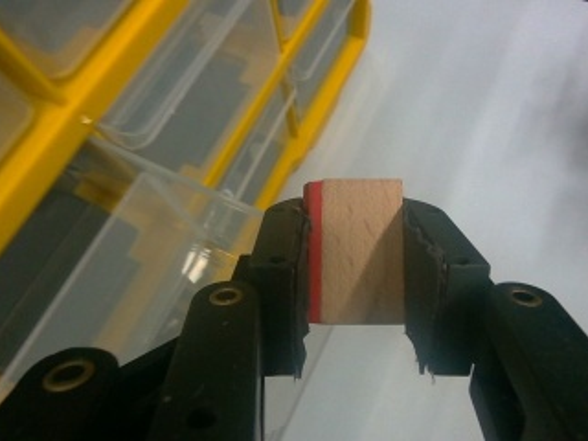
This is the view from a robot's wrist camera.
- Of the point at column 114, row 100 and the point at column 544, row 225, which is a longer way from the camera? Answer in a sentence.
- It would be the point at column 544, row 225.
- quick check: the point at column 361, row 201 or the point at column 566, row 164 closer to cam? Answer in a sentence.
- That would be the point at column 361, row 201.
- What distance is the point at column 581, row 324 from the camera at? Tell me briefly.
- Somewhere near 11.1 in.
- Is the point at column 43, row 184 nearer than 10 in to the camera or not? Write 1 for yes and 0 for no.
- 1
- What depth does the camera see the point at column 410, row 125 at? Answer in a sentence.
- That's 14.0 in.
